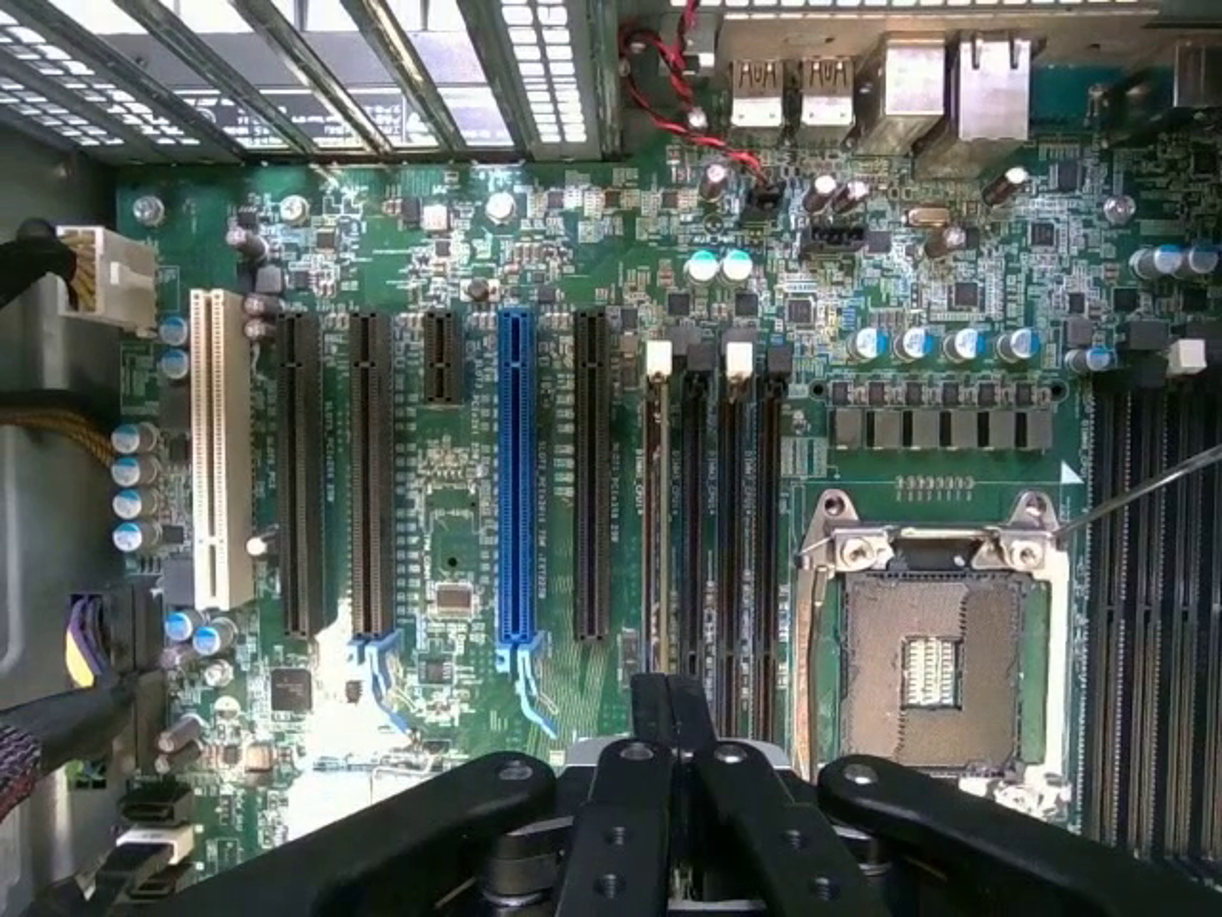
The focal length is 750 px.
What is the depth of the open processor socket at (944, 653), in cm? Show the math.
Actual size ≈ 7.6 cm
Opposite edges: (797, 651), (1067, 656)
Size in the image = √((1067 − 797)² + (656 − 651)²) = 270 px
Depth = focal length × actual size ÷ size in the image = 750 × 7.6 ÷ 270 = 21.1 cm
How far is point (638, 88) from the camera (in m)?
0.194
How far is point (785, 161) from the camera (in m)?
0.206
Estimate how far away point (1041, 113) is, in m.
0.200
